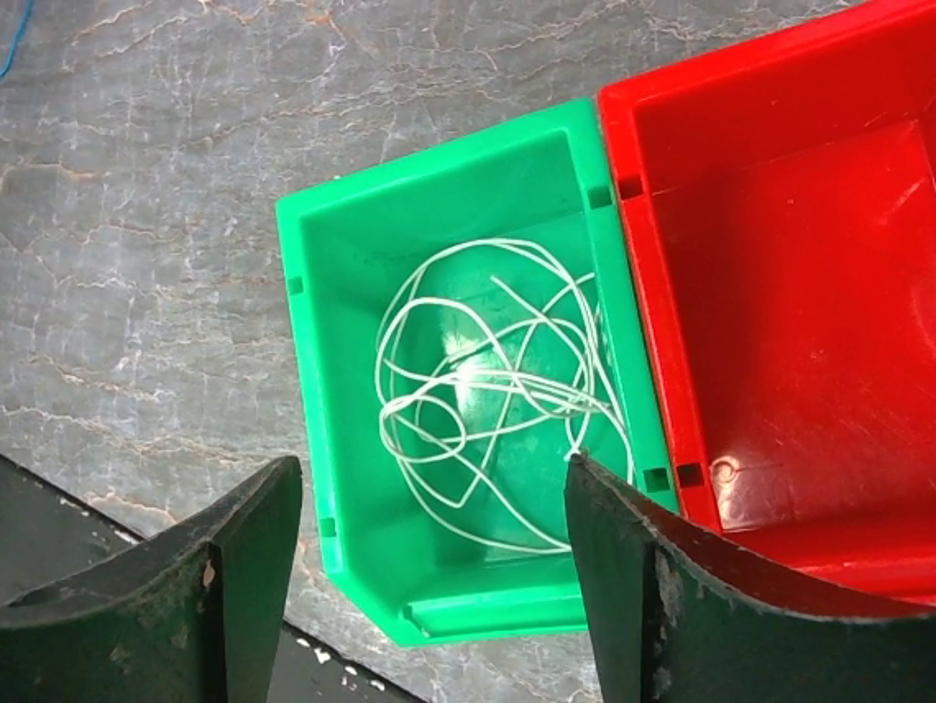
Input: what sideways move puts the gripper in line with the red bin at (792, 163)?
Output: 14.1 cm right
Input: what sideways move puts the gripper in line with the green plastic bin at (529, 179)?
Output: 3.6 cm right
Input: Tool tip moves 6 cm along its heading. Still short of the red bin at (792, 163) afterwards?
Output: Yes
